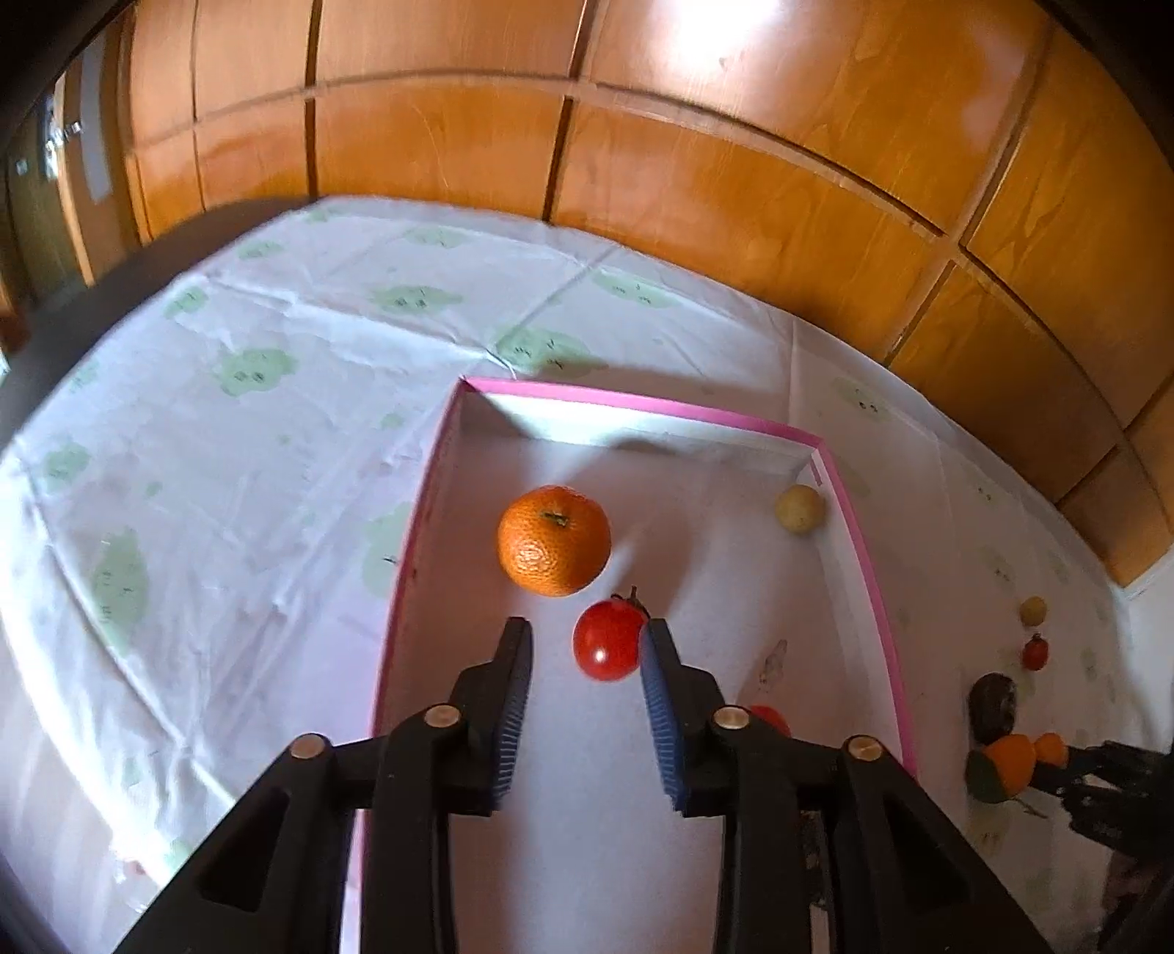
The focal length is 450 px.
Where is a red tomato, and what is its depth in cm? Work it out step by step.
Pixel: (607, 641)
Edge pixels: (574, 658), (649, 620)
Size in the image = √((649 − 574)² + (658 − 620)²) = 84 px
True size ≈ 2.6 cm
Distance from the camera = focal length × true size / size in the image = 450 × 2.6 / 84 = 13.9 cm
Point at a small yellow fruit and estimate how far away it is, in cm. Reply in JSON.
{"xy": [800, 508], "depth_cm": 19.5}
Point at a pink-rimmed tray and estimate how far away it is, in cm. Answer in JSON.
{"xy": [646, 401], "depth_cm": 20.3}
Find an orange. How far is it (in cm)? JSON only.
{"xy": [555, 540], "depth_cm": 14.2}
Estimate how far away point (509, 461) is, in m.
0.198
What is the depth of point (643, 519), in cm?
19.4
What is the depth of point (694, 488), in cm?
20.9
